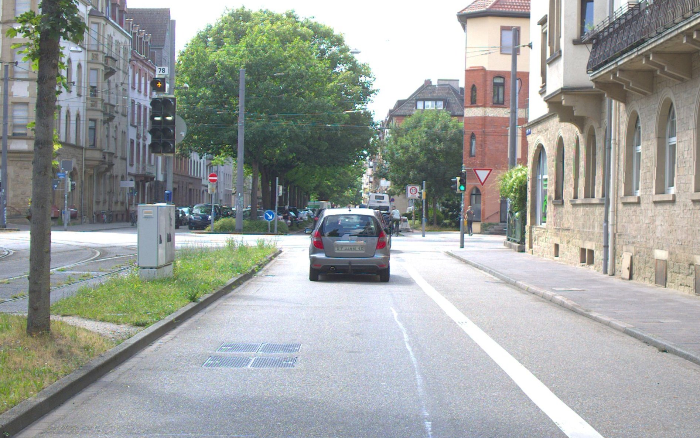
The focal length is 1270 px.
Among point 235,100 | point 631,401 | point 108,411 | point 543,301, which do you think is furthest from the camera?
point 235,100

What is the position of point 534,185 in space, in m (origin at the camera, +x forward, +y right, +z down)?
(46.85, 6.83, -1.22)

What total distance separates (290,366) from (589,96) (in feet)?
68.4

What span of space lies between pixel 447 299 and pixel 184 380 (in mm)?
11226

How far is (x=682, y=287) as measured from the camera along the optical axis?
24362 millimetres

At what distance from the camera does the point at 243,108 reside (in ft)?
259

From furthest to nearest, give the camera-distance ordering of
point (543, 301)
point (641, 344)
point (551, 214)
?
1. point (551, 214)
2. point (543, 301)
3. point (641, 344)

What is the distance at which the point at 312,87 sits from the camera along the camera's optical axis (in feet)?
253

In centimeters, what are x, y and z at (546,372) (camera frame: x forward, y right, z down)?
(1237, 192, 149)

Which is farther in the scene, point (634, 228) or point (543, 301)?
point (634, 228)

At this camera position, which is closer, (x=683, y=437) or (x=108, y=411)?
(x=683, y=437)

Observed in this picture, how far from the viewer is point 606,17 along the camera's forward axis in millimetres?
31328

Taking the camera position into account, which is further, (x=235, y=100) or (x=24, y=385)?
(x=235, y=100)

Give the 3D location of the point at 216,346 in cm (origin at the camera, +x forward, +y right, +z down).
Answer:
(1420, -150, 141)

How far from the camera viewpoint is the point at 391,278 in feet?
92.8

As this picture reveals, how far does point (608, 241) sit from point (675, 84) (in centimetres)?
721

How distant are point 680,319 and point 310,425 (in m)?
10.9

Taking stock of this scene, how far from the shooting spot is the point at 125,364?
1212 centimetres

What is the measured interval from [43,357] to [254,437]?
3568 millimetres

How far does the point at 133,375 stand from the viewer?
38.0ft

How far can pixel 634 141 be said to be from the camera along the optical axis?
2923 centimetres

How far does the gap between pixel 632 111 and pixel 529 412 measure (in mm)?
20662

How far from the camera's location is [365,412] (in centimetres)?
961
